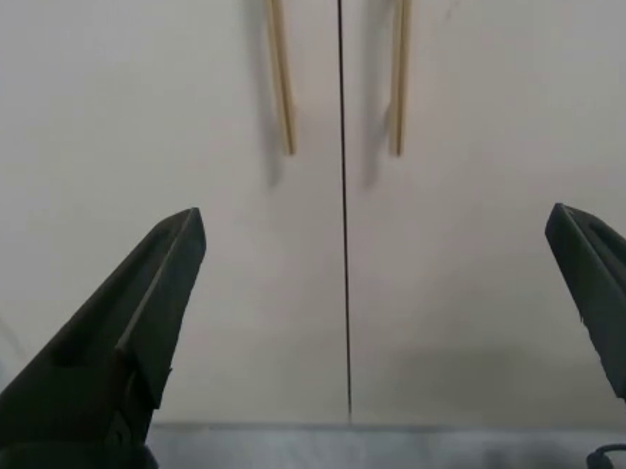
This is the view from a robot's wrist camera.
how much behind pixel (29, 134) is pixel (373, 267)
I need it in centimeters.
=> 8.2
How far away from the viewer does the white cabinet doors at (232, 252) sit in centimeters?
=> 42.2
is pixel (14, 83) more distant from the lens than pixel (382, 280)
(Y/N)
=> N
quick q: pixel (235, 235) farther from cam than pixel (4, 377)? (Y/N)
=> N
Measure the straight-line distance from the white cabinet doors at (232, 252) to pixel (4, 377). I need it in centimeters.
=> 35.5
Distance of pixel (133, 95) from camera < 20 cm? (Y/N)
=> N
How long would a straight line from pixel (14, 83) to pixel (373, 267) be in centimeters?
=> 30.9
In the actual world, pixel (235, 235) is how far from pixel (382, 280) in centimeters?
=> 14.5
